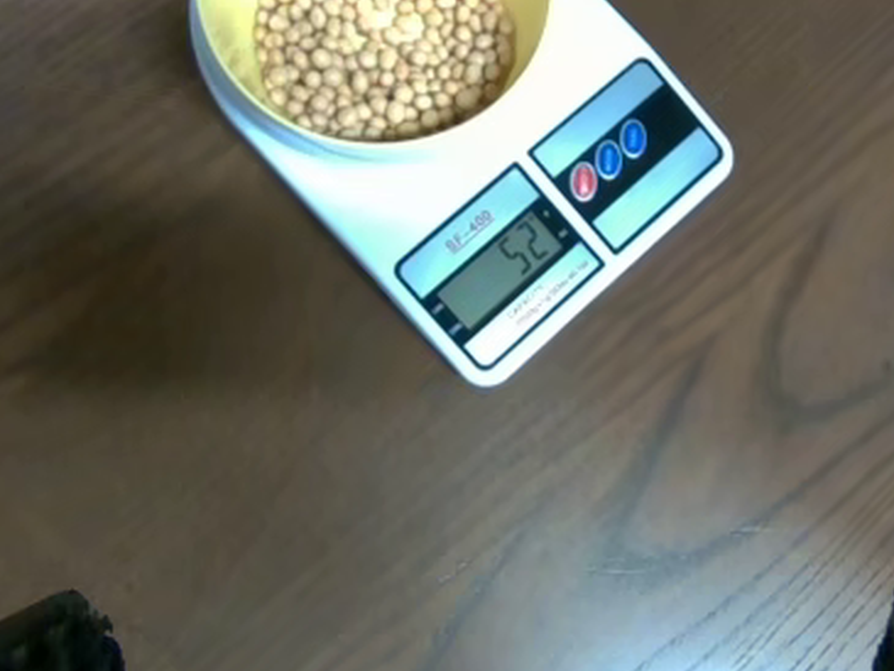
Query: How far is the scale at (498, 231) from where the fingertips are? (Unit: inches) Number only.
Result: 9.5
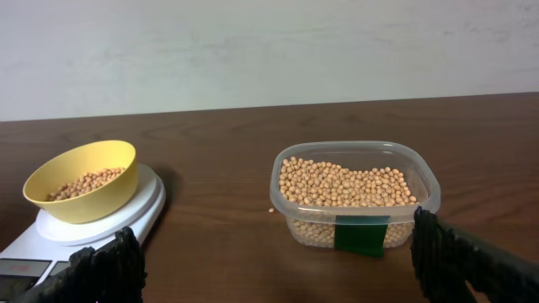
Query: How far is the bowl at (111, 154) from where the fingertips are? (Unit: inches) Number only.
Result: 13.7
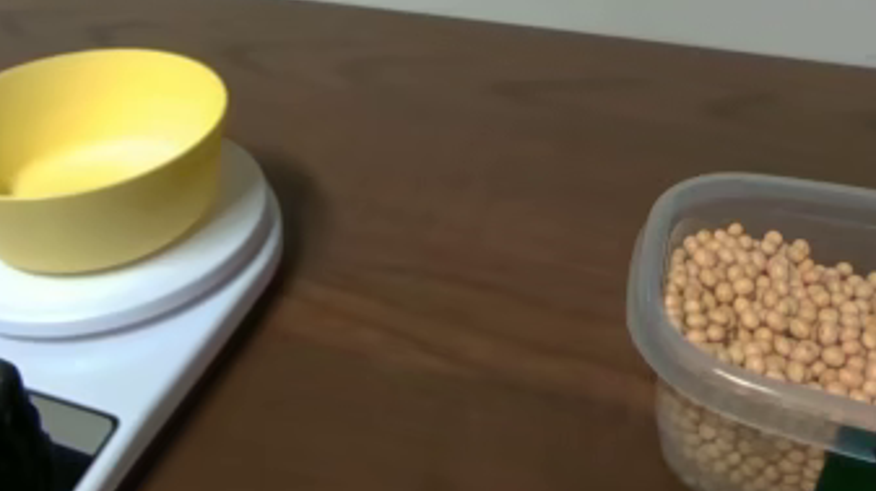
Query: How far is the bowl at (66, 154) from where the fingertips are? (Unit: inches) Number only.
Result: 13.1
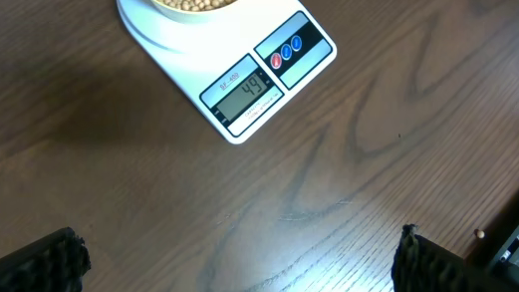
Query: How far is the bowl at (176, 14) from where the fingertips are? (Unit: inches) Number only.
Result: 8.9
